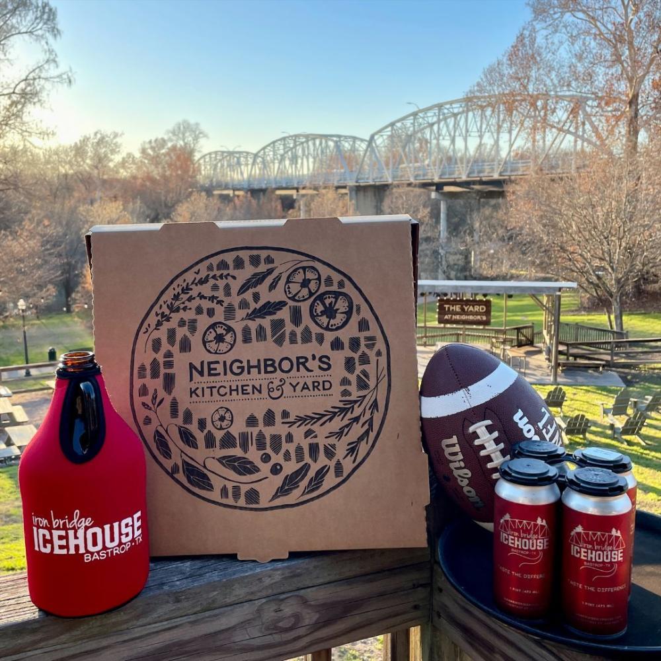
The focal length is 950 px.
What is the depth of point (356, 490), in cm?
103.2
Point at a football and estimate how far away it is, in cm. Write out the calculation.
Pixel: (477, 423)
Edge pixels: (474, 346), (478, 522)
Apparent span = √((478 − 474)² + (522 − 346)²) = 176 px
Actual span ≈ 19.7 cm
Distance from the camera = focal length × actual span / apparent span = 950 × 19.7 / 176 = 106.3 cm
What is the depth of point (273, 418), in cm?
102.4
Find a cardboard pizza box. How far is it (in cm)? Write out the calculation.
Pixel: (266, 379)
Edge pixels: (176, 226), (364, 546)
Apparent span = √((364 − 176)² + (546 − 226)²) = 371 px
Actual span ≈ 40.3 cm
Distance from the camera = focal length × actual span / apparent span = 950 × 40.3 / 371 = 103.2 cm
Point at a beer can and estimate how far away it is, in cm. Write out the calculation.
Pixel: (595, 552)
Edge pixels: (595, 468), (597, 637)
Apparent span = √((597 − 595)² + (637 − 468)²) = 169 px
Actual span ≈ 16.1 cm
Distance from the camera = focal length × actual span / apparent span = 950 × 16.1 / 169 = 90.5 cm
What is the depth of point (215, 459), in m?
1.025
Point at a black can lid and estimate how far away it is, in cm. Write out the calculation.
Pixel: (596, 482)
Edge pixels: (566, 477), (626, 486)
Apparent span = √((626 − 566)² + (486 − 477)²) = 61 px
Actual span ≈ 5.8 cm
Distance from the camera = focal length × actual span / apparent span = 950 × 5.8 / 61 = 90.3 cm
